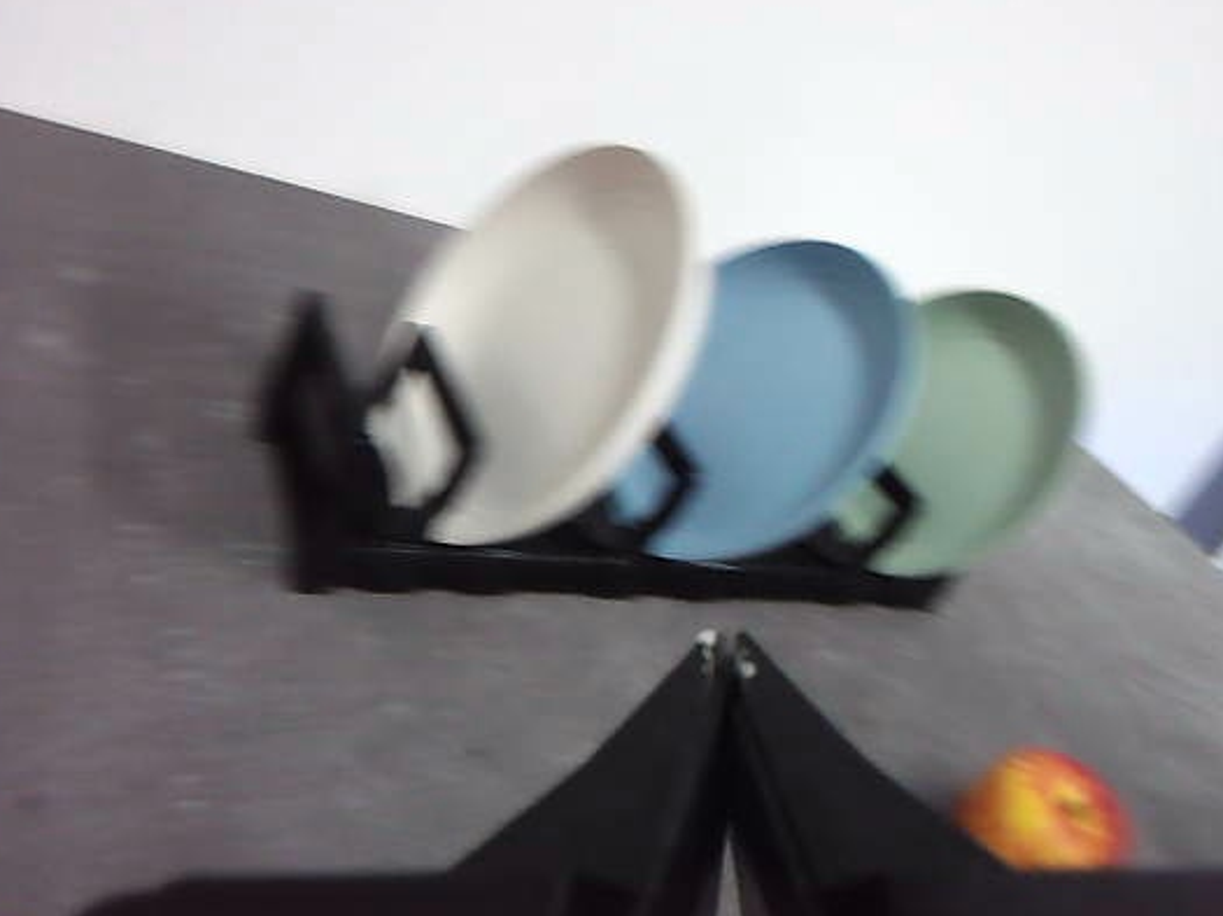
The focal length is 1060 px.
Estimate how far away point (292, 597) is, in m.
0.43
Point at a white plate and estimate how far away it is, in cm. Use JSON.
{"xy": [564, 308], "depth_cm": 52.2}
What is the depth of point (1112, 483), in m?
1.08
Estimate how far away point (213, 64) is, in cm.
70.9
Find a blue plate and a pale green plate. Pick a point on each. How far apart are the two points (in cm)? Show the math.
Blue plate: at (797, 397), depth ≈ 56.5 cm
Pale green plate: at (984, 444), depth ≈ 65.1 cm
Offset in the image plane ≈ 12.3 cm
Depth offset = 65.1 − 56.5 = 8.6 cm
Total distance = √(offset in the image plane² + depth offset²) = √(12.3² + 8.6²) = 15.0 cm
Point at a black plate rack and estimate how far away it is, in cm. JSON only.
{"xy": [352, 537], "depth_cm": 44.8}
